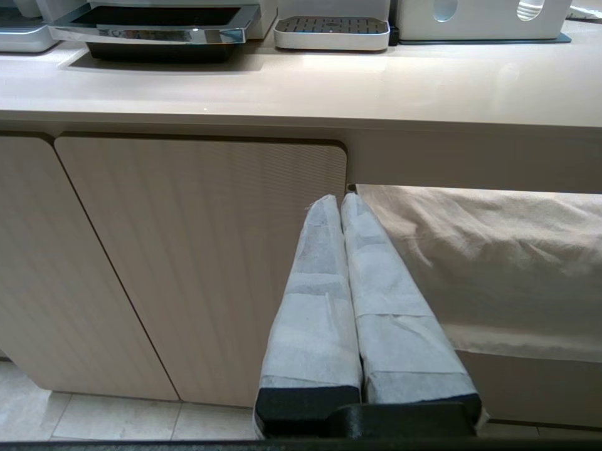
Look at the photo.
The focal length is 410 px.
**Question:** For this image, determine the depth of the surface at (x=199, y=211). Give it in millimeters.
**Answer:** roughly 615 millimeters

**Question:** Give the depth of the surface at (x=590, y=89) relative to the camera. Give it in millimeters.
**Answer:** roughly 546 millimeters

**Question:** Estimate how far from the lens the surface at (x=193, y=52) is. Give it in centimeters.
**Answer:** roughly 61.9 centimeters

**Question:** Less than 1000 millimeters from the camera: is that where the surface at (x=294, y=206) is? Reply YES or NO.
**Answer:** YES

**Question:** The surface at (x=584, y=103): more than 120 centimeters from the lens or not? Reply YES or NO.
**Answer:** NO

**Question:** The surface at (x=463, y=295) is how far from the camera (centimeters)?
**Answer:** roughly 82.4 centimeters

